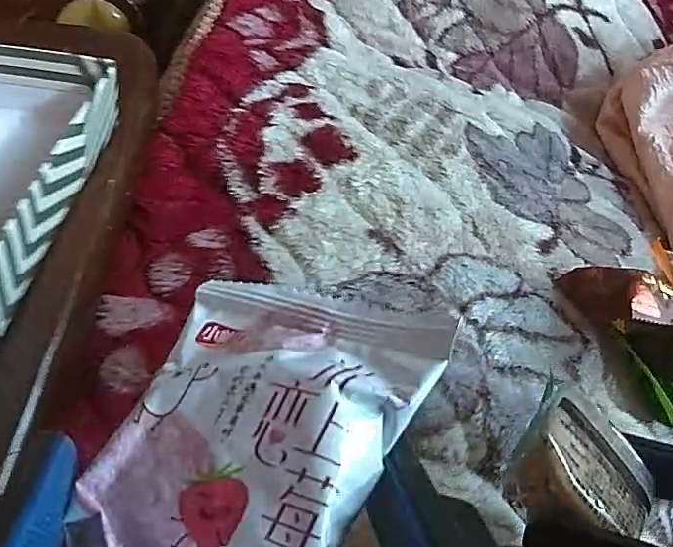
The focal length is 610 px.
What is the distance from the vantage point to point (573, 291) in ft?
0.978

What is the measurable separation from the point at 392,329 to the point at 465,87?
1.163ft

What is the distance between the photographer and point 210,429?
10.6 centimetres

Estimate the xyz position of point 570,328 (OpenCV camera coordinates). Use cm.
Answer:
(11.9, 2.6, 28.9)

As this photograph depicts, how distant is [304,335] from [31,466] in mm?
59

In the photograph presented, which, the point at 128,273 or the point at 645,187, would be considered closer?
the point at 128,273

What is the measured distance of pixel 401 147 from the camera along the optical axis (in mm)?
338

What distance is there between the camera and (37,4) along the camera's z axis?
50.9cm

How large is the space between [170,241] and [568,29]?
39.6 centimetres

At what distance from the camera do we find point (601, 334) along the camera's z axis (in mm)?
295

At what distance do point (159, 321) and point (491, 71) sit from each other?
36.3 centimetres

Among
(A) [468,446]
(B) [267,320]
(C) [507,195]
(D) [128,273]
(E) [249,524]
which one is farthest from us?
(C) [507,195]

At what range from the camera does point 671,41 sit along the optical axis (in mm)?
491

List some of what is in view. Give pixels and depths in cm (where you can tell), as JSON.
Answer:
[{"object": "red-and-cream floral blanket", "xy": [424, 71]}, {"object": "green-and-white zigzag box", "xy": [20, 239], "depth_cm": 18.3}, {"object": "dark wooden chair seat", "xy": [69, 357], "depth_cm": 20.7}, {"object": "pink-and-white strawberry snack bag", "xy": [266, 476], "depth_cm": 9.9}]

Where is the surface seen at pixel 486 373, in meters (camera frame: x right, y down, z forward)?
(0.063, 0.040, 0.244)

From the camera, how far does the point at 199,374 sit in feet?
0.382

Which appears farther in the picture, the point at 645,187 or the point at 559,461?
the point at 645,187

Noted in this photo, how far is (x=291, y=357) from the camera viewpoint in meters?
0.115
